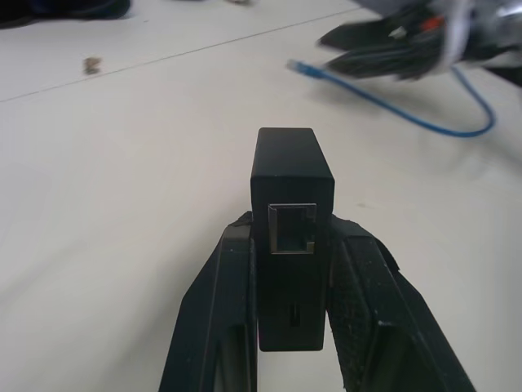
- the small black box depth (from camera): 80 mm
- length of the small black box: 70 mm
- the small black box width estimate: 18 mm
